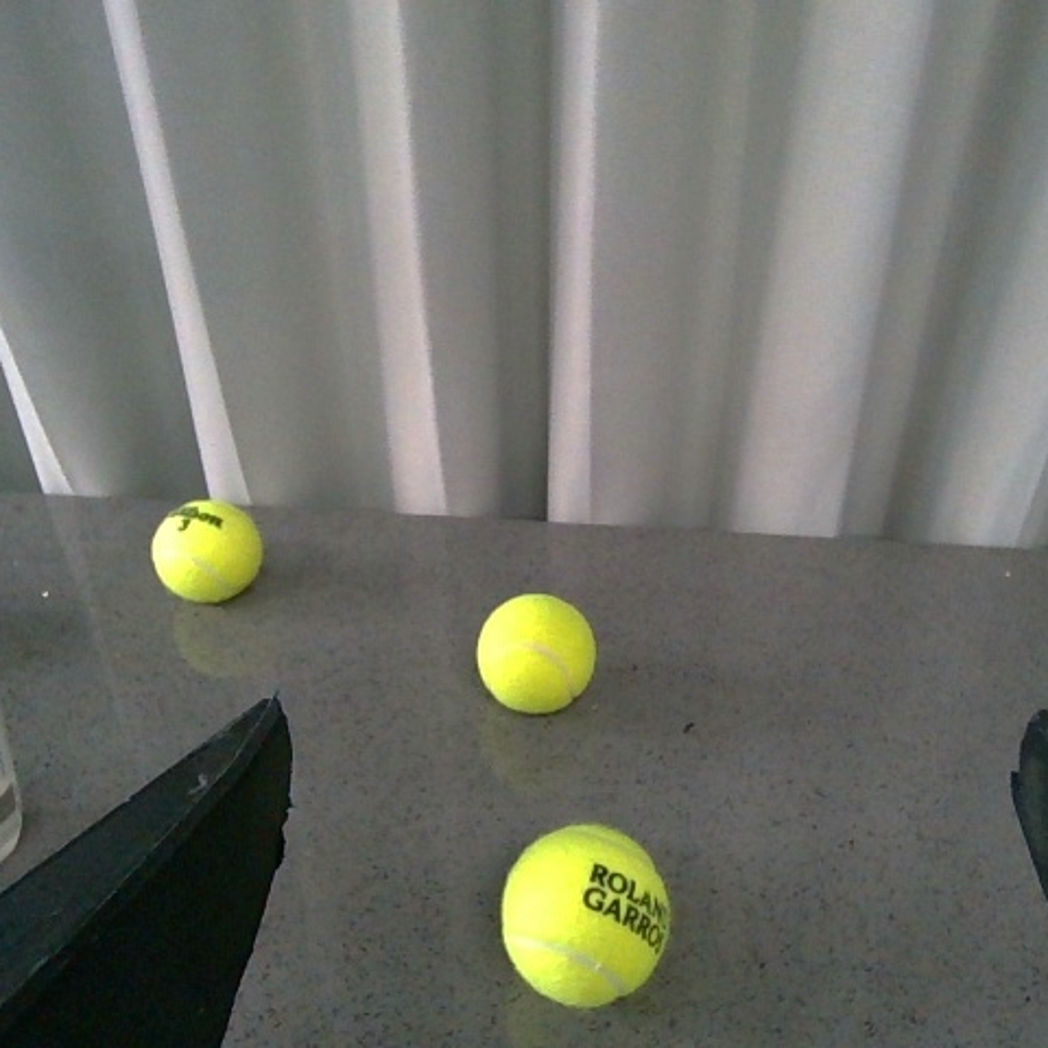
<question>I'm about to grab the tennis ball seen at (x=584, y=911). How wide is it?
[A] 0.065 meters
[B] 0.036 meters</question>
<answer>A</answer>
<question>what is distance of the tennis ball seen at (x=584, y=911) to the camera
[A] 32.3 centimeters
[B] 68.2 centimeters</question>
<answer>A</answer>
